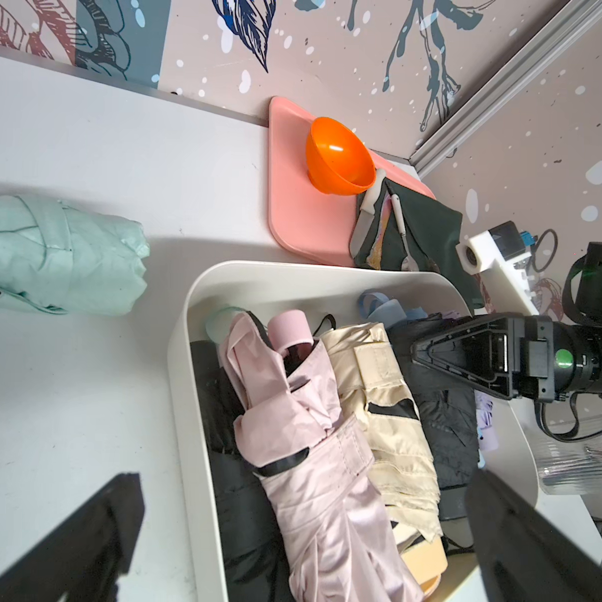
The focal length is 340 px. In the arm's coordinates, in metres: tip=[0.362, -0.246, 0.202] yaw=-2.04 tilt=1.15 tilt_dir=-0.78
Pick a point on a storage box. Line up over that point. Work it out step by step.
Storage box: at (269, 289)
Where the gripper would land: (148, 514)
Gap right in the image ~ 0.058 m
Gap up in the image ~ 0.167 m
Image right, in the arm's axes = (cos(yaw), sin(yaw)) = (cos(-2.04), sin(-2.04)) = (-0.452, -0.892)
Image up, in the arm's axes = (-sin(yaw), cos(yaw)) = (0.892, -0.452)
Move = gap right * image right + gap up * image up = 0.058 * (-0.452, -0.892) + 0.167 * (0.892, -0.452) = (0.123, -0.127) m
New position = tip + move = (0.362, -0.246) + (0.123, -0.127) = (0.485, -0.373) m
Length of the move = sqrt(0.123**2 + (-0.127)**2) = 0.177 m
Already lined up (within 0.02 m)? 0.177 >= 0.02, so no
